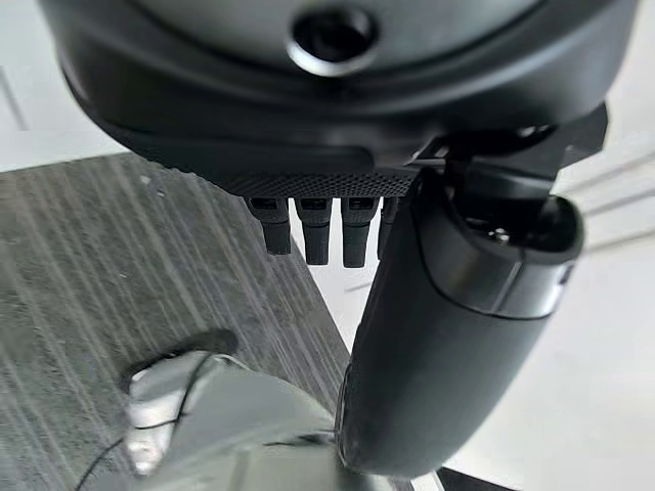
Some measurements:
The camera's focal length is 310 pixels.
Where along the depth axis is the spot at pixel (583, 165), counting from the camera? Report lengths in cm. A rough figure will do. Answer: 28 centimetres
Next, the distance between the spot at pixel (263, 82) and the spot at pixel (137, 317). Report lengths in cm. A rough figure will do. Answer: 57 centimetres
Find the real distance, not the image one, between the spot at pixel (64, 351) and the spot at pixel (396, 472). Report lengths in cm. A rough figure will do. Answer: 56 centimetres
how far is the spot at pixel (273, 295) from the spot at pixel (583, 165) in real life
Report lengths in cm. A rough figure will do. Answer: 53 centimetres
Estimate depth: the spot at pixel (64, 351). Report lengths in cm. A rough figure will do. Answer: 45 centimetres
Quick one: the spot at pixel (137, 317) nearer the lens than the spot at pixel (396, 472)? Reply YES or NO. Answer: NO
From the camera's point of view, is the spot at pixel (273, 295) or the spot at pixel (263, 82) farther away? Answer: The spot at pixel (273, 295)
